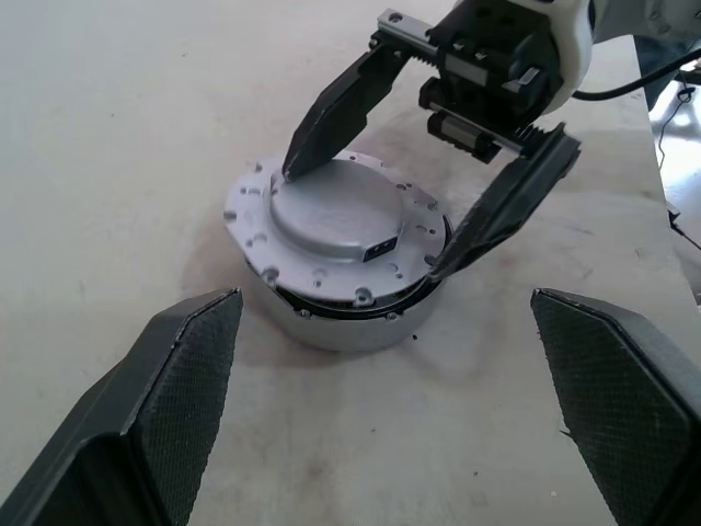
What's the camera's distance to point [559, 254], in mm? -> It's roughly 212 mm from the lens.
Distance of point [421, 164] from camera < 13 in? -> Yes.
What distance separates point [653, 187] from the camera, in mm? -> Looks like 250 mm.
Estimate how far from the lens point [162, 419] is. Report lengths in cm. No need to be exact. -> Depth: 6 cm.
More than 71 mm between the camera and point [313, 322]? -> Yes.
